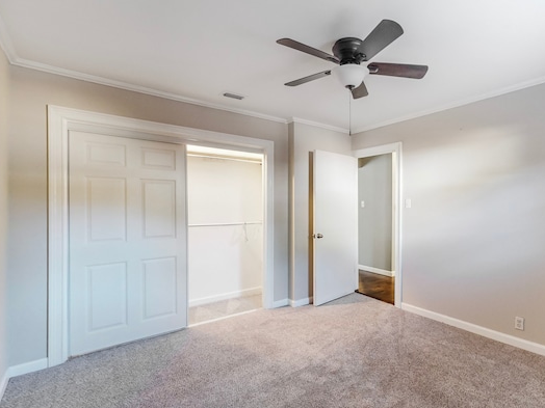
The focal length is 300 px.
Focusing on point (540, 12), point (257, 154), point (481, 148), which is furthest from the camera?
point (257, 154)

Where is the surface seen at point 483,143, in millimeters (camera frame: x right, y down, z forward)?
(2118, -606, 2860)

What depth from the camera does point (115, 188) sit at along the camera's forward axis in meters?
2.85

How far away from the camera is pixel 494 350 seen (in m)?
2.54

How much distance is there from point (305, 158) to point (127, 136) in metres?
2.05

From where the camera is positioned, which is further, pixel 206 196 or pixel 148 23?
pixel 206 196

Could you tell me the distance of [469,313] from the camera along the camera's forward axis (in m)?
2.96

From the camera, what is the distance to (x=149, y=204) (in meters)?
3.01

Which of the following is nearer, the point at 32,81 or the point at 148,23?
the point at 148,23

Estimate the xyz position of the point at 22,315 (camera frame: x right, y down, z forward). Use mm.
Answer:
(-1916, 858, 2438)

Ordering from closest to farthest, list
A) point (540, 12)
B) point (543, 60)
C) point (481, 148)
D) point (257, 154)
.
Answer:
point (540, 12) < point (543, 60) < point (481, 148) < point (257, 154)

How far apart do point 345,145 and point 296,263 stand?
186 cm

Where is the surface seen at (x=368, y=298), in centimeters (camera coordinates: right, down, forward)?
(134, 131, 406)

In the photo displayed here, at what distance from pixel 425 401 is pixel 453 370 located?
0.54 meters

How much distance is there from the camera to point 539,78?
2.44 meters

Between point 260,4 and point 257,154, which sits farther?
point 257,154

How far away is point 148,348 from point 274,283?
1.53 metres

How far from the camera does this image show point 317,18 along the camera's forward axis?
1.75 meters

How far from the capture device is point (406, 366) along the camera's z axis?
233cm

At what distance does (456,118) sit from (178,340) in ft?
12.0

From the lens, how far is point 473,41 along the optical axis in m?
1.92

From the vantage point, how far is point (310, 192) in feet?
13.0

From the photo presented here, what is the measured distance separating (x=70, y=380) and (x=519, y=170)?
4113 mm
